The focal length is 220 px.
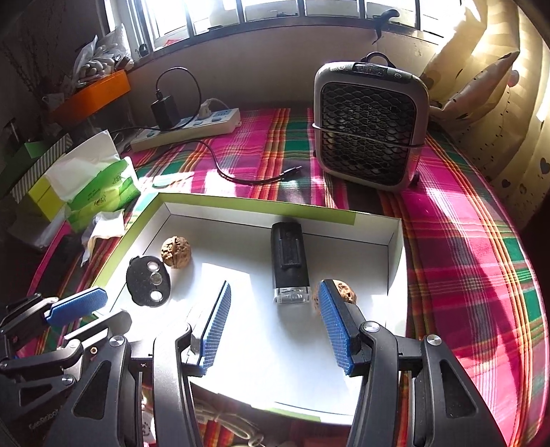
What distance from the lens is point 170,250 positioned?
0.176 m

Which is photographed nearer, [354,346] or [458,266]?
[354,346]

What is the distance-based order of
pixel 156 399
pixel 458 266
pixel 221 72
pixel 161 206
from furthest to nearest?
pixel 221 72
pixel 161 206
pixel 458 266
pixel 156 399

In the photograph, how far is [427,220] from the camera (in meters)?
0.193

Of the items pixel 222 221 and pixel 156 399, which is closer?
pixel 156 399

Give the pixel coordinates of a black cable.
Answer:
(251,182)

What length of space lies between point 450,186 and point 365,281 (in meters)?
0.203

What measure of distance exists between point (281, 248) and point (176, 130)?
359 mm

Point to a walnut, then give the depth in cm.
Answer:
(176, 252), 17.7 cm

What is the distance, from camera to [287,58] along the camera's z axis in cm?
40.0

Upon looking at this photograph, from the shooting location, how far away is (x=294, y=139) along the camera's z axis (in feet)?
1.082

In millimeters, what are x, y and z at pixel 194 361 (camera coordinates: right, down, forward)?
(-28, 49, 63)

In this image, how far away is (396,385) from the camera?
0.045m

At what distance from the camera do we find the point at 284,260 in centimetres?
15.8

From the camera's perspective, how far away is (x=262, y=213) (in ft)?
0.642

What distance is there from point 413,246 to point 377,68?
167 millimetres

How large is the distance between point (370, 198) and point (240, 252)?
0.477ft

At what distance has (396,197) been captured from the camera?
21.9 centimetres

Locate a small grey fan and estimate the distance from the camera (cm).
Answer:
(370, 128), 18.0 cm

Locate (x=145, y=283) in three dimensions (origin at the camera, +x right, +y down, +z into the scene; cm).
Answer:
(-10.8, 4.9, 15.7)
